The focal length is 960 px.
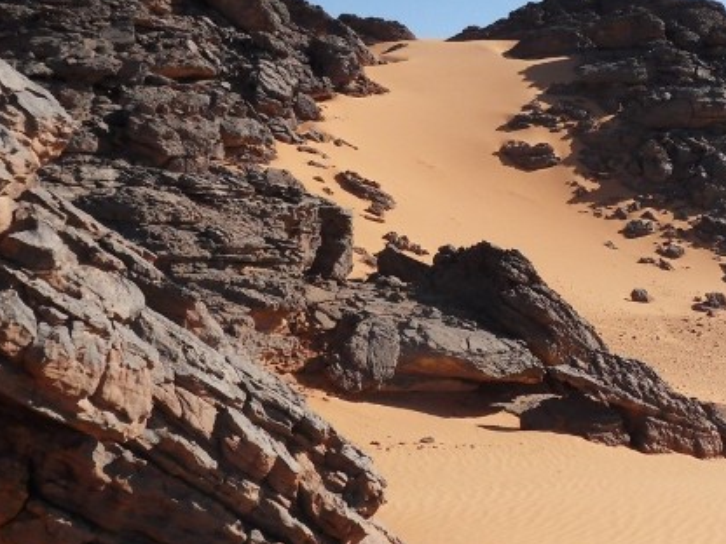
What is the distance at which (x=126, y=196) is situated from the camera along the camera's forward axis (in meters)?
16.0

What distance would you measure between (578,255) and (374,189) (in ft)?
22.9

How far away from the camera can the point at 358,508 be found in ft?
21.9

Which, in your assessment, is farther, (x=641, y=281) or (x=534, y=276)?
(x=641, y=281)

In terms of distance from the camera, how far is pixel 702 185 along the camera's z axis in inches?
1298

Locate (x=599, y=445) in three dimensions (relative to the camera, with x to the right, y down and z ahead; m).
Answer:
(3.67, 2.68, 14.85)

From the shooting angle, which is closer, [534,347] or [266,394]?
[266,394]

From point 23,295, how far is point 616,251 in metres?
27.1

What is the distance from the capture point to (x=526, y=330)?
1598 cm

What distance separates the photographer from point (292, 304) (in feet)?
50.0

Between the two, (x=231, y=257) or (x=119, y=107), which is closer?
(x=231, y=257)

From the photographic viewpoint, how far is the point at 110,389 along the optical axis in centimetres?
574

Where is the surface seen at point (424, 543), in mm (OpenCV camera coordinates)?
(696, 2954, 10740)

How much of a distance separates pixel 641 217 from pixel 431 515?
76.1ft

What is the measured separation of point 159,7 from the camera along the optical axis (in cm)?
2691

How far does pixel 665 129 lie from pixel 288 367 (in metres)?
25.2

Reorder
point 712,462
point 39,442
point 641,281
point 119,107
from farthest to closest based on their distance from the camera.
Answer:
point 641,281 → point 119,107 → point 712,462 → point 39,442

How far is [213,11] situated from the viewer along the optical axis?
96.8 feet

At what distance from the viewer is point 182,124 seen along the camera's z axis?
21.8 meters

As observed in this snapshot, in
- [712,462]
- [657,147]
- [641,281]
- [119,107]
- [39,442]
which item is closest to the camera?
[39,442]

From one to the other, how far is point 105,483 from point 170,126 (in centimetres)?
1628

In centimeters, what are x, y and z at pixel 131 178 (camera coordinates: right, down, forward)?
(-401, -166, 1721)

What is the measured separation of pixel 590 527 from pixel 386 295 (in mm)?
6105
